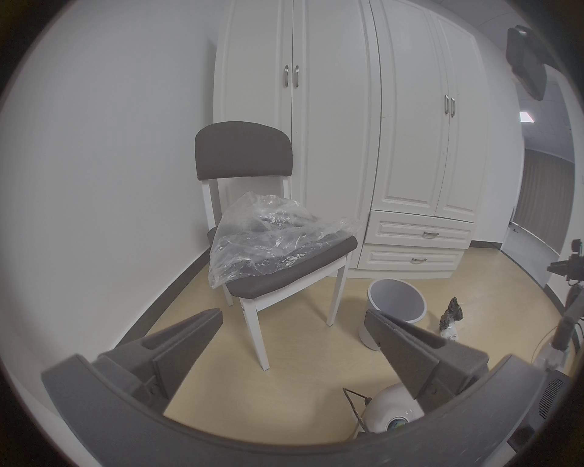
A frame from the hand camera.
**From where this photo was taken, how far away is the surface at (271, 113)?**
approximately 23.7 inches

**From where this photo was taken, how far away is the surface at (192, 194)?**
approximately 34.2 inches

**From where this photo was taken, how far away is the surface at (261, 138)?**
approximately 21.2 inches

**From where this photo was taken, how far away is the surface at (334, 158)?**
approximately 25.9 inches

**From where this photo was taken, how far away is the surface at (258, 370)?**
approximately 17.8 inches

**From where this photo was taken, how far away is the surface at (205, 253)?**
approximately 40.5 inches

